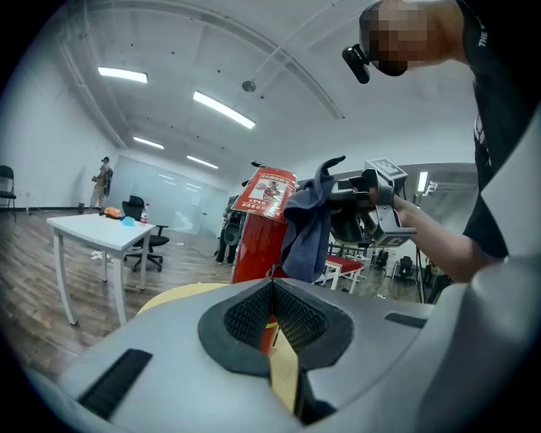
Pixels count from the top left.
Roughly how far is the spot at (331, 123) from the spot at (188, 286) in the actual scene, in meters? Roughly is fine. 3.32 m
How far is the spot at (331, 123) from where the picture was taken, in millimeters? 2204 mm
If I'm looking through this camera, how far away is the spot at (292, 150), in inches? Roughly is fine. 121 in
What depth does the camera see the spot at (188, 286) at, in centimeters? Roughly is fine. 48 cm
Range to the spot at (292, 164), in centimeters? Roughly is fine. 297 cm
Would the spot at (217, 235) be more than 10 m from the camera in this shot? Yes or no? no
